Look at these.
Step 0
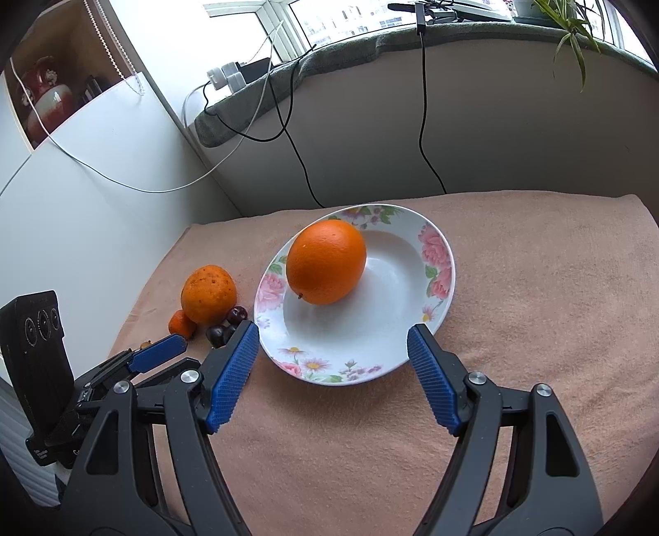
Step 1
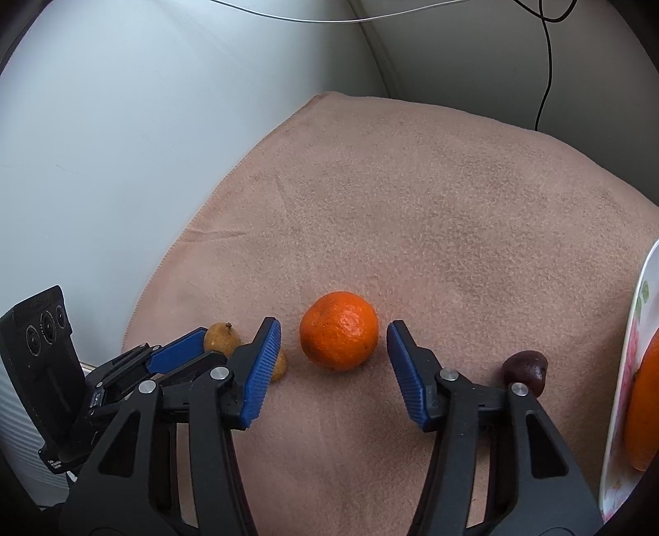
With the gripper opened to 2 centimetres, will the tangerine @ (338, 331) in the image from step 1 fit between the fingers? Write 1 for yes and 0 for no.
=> 0
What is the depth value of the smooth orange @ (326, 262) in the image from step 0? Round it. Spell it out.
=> Nineteen centimetres
